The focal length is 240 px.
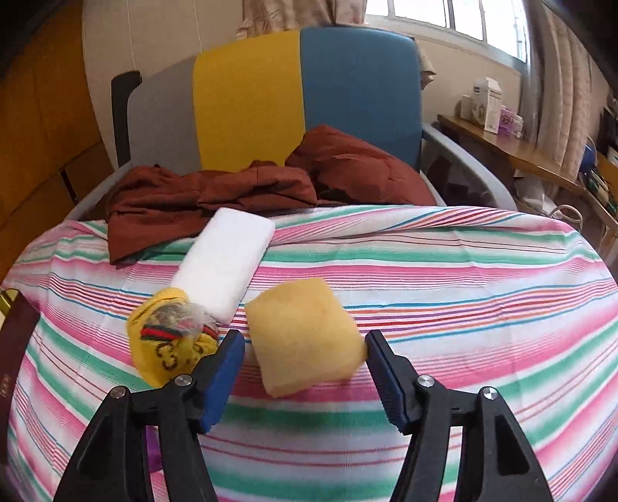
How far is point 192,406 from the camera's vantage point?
63 millimetres

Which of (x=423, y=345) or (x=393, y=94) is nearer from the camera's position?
(x=423, y=345)

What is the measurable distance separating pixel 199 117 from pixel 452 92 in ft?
3.531

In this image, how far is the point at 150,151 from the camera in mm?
725

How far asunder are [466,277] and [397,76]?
0.708 m

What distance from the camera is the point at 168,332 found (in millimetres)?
105

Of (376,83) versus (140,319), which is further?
(376,83)

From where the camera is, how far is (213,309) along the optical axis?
0.159 meters

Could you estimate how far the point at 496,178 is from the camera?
13.44 inches

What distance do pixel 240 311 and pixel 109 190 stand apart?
0.922m

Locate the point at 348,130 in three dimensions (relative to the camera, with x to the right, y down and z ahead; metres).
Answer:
(0.139, -0.428, 0.629)

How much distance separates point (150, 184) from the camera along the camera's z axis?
9.26 inches

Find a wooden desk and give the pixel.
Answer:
(513,151)

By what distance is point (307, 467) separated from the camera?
96 mm

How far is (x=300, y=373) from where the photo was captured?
96mm

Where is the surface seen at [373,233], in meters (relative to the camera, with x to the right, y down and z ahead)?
(0.068, -0.034, 0.219)

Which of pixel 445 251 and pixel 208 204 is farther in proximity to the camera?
pixel 208 204

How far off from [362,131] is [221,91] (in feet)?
1.582

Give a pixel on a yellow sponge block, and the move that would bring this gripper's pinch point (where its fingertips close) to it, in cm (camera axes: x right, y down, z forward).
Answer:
(303, 335), offset (-0.1, -0.7, -2.6)
